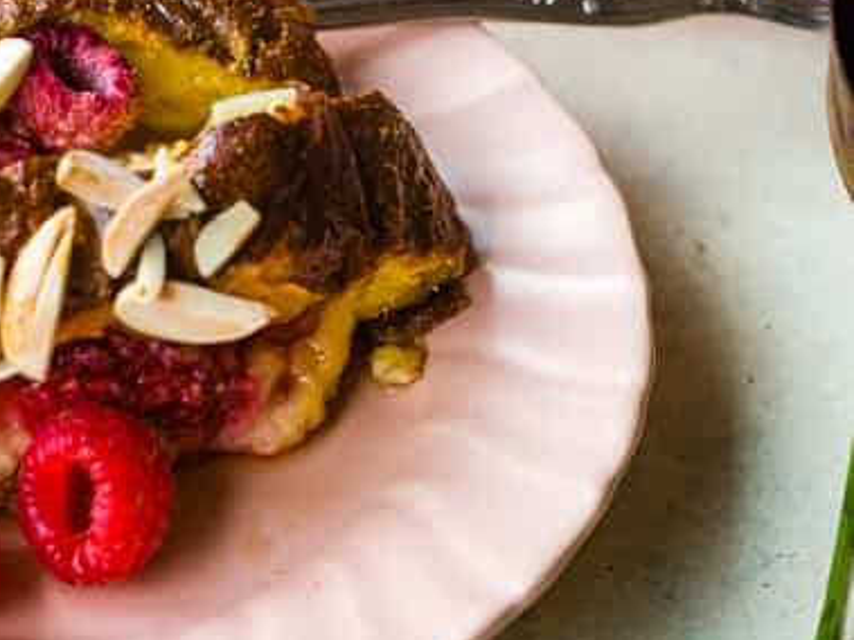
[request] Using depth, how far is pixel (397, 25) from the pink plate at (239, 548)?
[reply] approx 4 in
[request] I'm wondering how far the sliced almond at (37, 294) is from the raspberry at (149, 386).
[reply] I get 1 in.
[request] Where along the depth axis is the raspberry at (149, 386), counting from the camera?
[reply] About 20 in from the camera.
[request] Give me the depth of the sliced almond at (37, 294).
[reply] Estimated at 19 in.
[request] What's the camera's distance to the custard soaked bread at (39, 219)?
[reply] It's about 20 in away.
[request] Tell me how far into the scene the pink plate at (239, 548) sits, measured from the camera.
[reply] 20 in from the camera.
